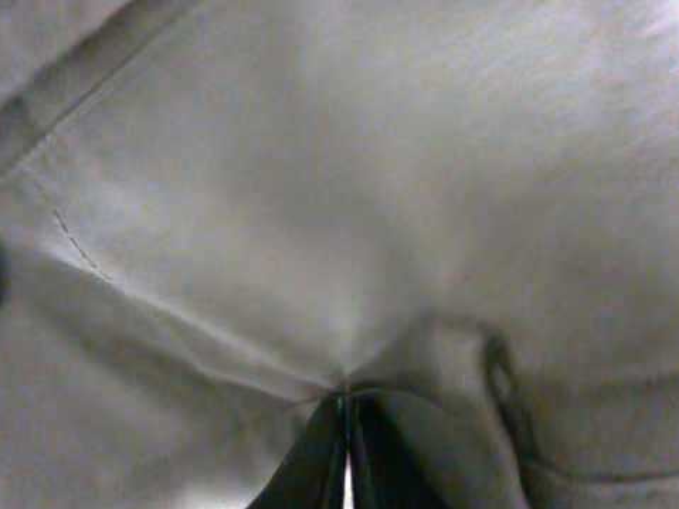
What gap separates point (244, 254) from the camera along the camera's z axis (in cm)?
11.8

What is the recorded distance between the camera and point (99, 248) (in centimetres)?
13.1

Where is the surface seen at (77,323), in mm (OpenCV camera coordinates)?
(-80, 21, 141)

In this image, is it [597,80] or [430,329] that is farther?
[430,329]

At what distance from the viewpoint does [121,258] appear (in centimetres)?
13.0

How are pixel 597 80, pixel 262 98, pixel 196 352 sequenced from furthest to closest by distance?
pixel 196 352, pixel 262 98, pixel 597 80

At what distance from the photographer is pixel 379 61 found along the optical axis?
0.09 metres

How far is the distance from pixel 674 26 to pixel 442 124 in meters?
0.04

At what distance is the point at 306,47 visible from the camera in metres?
0.09

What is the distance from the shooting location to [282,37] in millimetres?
93

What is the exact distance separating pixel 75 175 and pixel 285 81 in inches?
2.67

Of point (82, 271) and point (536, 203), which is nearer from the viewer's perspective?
point (536, 203)

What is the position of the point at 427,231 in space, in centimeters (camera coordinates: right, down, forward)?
(1.9, -0.5, 10.1)

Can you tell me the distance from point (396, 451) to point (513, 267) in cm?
4.7

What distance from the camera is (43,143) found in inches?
4.88

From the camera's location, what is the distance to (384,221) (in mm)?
104

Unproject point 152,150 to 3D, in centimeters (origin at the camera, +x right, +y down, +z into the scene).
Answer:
(-4.7, -2.6, 11.6)

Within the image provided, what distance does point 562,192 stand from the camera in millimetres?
88

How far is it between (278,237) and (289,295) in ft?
0.05

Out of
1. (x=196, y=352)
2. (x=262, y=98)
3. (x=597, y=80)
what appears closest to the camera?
(x=597, y=80)

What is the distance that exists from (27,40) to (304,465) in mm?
119

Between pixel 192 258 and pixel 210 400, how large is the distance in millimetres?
43
